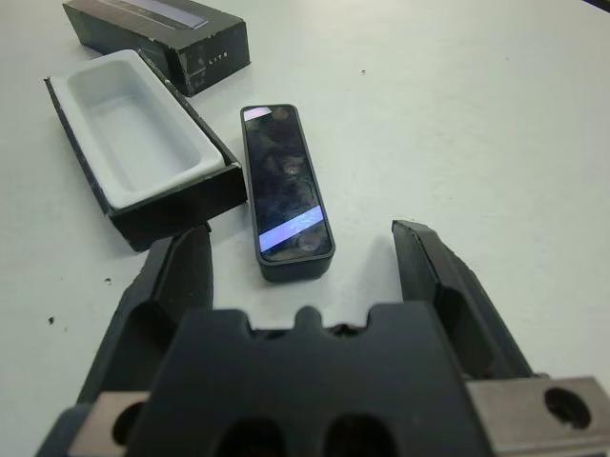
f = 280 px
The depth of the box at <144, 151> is 15 centimetres.
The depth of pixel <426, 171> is 17 centimetres.
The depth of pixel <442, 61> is 24 centimetres.
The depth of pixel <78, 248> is 13 centimetres.
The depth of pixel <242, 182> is 14 centimetres.
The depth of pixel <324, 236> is 12 centimetres.
